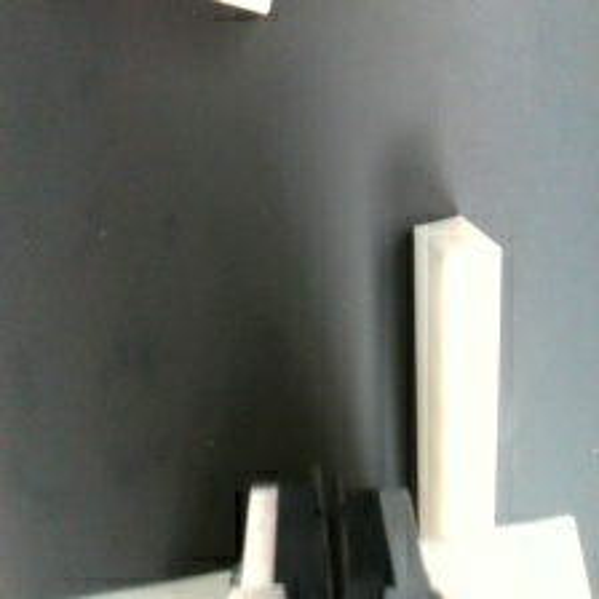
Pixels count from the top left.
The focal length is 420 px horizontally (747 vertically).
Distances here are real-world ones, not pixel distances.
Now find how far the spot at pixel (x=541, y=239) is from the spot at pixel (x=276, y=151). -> Around 0.118 m.
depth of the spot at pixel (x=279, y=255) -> Around 0.172 m.
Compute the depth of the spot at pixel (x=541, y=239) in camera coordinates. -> Around 0.186 m.
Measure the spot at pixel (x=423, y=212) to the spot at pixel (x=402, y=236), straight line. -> Around 0.010 m.
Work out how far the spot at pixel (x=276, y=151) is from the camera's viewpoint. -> Around 0.165 m.
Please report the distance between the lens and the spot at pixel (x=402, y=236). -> Around 0.178 m.
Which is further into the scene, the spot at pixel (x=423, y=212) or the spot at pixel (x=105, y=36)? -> The spot at pixel (x=423, y=212).
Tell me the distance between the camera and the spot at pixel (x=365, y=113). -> Around 0.167 m.
